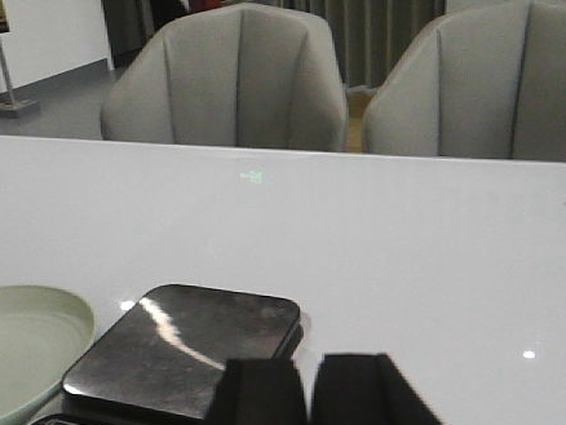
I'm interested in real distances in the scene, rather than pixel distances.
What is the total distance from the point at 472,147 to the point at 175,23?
24.71 inches

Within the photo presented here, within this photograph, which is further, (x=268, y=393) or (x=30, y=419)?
(x=30, y=419)

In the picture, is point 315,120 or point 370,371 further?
point 315,120

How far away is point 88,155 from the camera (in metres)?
1.01

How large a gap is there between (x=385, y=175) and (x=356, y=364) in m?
0.76

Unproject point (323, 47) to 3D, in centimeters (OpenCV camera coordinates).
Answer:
(7.5, -30.2, 117.3)

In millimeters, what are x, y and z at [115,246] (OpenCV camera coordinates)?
(-186, 37, 710)

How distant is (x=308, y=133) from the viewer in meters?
1.17

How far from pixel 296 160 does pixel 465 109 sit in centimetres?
37.9

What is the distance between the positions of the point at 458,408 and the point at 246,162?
1.870ft

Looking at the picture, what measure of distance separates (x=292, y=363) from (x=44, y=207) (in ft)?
2.56

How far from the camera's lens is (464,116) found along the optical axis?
1.13 m

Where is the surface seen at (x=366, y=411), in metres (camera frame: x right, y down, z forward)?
(0.013, 0.030, 0.096)

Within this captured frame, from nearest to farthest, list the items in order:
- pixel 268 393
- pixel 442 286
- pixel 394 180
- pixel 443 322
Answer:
pixel 268 393 < pixel 443 322 < pixel 442 286 < pixel 394 180

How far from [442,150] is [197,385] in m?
0.84

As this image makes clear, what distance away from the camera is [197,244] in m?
0.70

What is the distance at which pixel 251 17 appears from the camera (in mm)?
1256

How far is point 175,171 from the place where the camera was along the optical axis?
3.029 feet

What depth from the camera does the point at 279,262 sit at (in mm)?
645

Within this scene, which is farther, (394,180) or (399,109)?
(399,109)

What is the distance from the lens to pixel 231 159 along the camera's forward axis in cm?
95.3

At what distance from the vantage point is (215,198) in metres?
0.82

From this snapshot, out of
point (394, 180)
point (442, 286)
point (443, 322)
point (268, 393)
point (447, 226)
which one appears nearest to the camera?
point (268, 393)
